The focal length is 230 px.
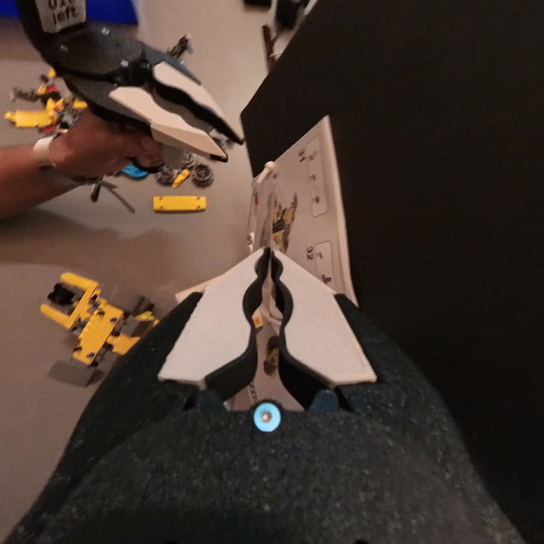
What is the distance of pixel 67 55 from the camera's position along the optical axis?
0.183 metres

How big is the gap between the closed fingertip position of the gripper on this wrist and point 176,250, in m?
0.316

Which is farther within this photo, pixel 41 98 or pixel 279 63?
pixel 41 98

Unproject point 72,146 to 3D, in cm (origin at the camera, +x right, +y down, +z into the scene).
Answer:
(-21.2, -13.4, 24.2)

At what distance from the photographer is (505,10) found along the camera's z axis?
10.3cm

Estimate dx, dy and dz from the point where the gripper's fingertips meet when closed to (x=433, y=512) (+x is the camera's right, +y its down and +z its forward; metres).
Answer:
(0.028, 0.056, -0.113)

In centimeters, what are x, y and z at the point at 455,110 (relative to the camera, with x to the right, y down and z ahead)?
(9.8, -8.6, 12.2)

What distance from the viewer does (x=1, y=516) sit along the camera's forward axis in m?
0.351

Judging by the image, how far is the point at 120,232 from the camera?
1.312 ft

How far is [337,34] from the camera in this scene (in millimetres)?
176

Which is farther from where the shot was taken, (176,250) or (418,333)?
(176,250)

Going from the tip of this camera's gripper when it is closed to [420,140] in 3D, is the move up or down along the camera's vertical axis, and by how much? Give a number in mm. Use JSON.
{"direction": "up", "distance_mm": 65}

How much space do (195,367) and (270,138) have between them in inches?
10.42

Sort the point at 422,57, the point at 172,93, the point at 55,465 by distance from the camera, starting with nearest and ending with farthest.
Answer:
1. the point at 422,57
2. the point at 172,93
3. the point at 55,465

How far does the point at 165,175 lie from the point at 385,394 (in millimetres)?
459

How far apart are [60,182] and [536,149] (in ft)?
1.408

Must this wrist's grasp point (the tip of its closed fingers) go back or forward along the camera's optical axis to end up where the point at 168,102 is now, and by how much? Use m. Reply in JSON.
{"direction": "forward", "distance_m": 0.067}

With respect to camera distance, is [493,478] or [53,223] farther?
[53,223]

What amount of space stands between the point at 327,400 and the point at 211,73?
0.577 meters

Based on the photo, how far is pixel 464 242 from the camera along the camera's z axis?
4.89 inches

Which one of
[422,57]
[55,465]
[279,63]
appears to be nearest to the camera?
[422,57]

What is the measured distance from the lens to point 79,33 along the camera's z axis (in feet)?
0.638

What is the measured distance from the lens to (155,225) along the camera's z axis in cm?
41.0

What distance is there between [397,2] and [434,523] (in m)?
0.235

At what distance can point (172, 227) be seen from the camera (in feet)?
1.363

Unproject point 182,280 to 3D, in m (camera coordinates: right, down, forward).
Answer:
(-0.163, 0.016, 0.414)

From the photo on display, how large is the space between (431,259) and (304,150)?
14.9 cm
